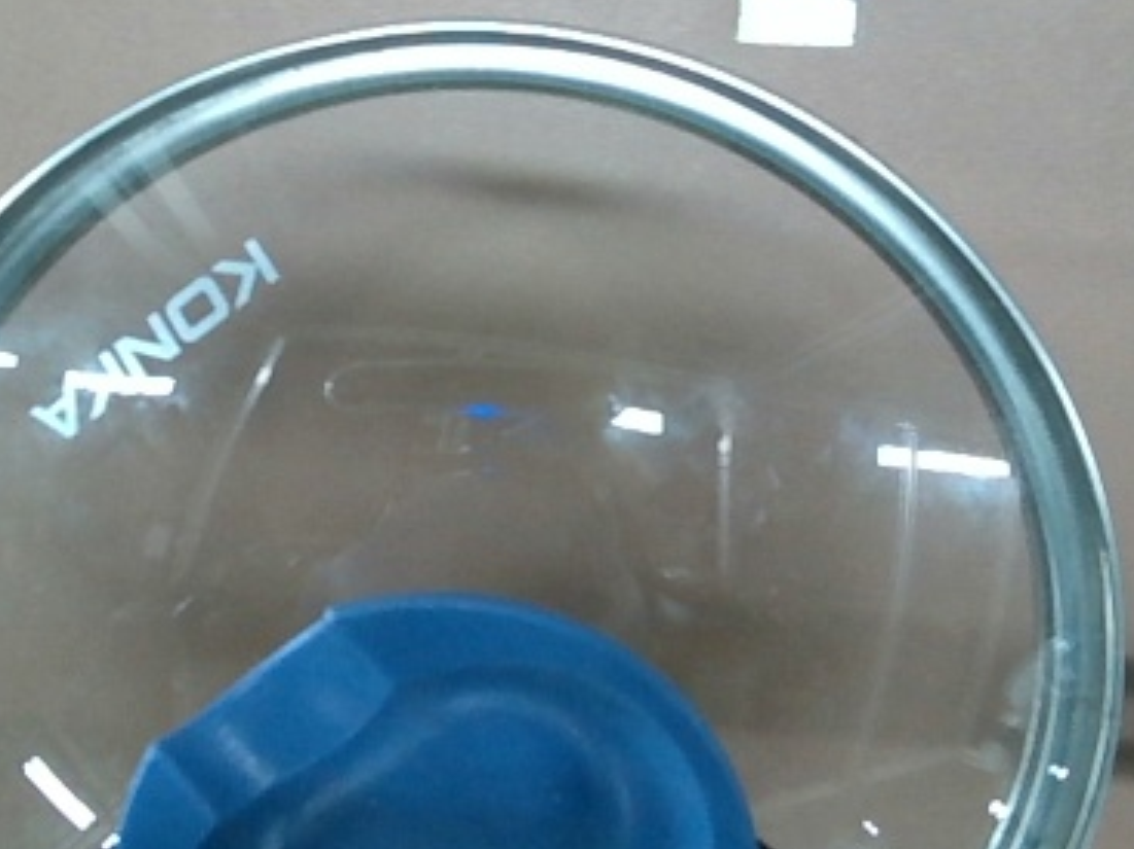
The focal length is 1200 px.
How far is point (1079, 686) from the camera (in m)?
0.16
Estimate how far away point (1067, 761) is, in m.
0.16
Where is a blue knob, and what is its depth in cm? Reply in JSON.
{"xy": [452, 828], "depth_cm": 10.9}
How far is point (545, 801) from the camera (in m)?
0.11
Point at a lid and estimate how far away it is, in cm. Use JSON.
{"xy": [520, 313], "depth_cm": 26.0}
